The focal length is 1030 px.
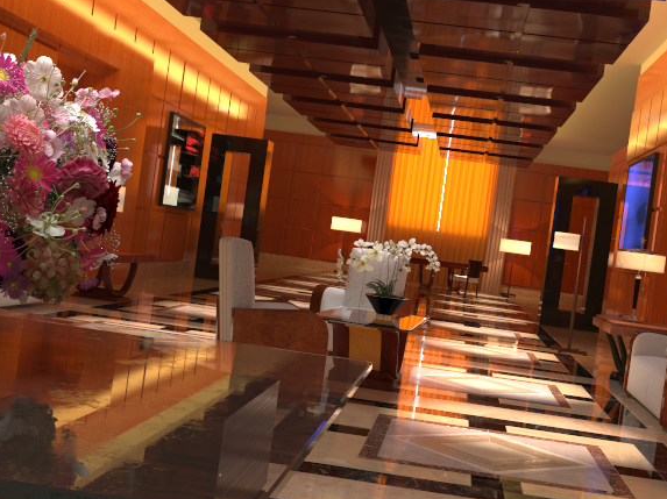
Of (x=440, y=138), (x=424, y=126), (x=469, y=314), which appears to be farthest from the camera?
(x=424, y=126)

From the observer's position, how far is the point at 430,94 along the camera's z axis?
1519 cm

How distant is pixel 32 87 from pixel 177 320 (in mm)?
8555

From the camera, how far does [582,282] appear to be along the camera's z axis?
28.3 m

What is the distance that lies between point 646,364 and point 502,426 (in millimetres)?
2126

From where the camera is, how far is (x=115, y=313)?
10251 millimetres

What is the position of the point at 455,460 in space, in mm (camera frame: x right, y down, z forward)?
(625, 1076, 5257)

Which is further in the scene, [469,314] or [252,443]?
[469,314]

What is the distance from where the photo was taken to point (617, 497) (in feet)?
15.9

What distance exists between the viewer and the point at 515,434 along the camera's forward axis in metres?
6.23

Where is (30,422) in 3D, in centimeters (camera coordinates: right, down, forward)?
(-43, 25, 148)

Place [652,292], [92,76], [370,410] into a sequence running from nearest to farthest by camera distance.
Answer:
[370,410] → [652,292] → [92,76]

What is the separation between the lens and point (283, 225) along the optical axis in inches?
1154

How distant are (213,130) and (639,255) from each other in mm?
10541

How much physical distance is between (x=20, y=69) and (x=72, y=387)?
0.59 m

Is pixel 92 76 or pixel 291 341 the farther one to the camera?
pixel 92 76

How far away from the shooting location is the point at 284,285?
18843 mm

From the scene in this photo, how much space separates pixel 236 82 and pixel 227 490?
1900 centimetres

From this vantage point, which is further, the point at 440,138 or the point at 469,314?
the point at 440,138

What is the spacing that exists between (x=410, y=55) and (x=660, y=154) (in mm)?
5686

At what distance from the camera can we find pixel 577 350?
1234 centimetres

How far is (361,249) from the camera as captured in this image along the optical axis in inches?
311

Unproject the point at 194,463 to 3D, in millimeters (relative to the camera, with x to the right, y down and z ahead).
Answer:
(-181, 281, 1362)
